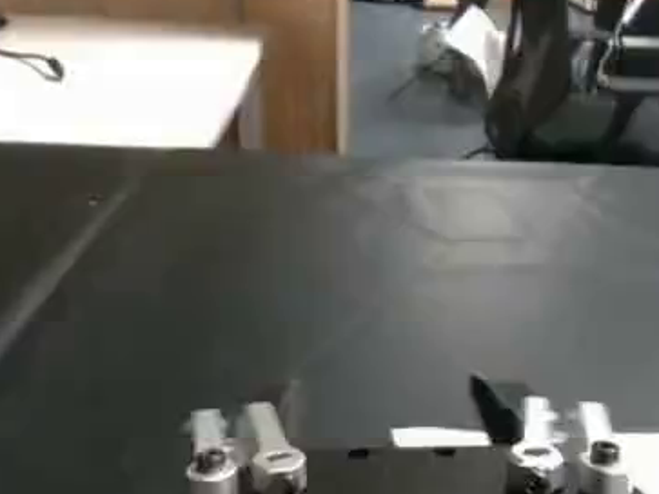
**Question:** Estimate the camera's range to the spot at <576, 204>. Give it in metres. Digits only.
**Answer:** 0.464

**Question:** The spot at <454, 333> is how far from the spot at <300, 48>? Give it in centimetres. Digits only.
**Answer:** 81.6

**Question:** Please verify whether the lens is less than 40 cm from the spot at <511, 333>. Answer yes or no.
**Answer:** yes

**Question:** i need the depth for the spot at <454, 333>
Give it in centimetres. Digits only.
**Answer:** 33.1

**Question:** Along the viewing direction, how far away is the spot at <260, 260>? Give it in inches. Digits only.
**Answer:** 15.6

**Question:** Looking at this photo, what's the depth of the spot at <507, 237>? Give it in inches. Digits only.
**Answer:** 16.5

